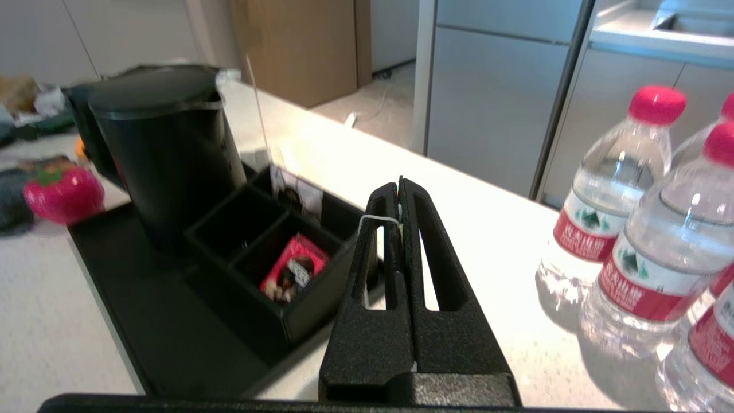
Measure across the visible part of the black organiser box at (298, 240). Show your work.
Actual span ≈ 17.4 cm
Edge pixels: (216, 311), (344, 202)
Apparent span = √((344 - 216)² + (311 - 202)²) = 168 px
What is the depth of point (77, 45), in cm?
170.6
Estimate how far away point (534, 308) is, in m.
0.364
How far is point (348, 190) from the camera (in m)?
0.540
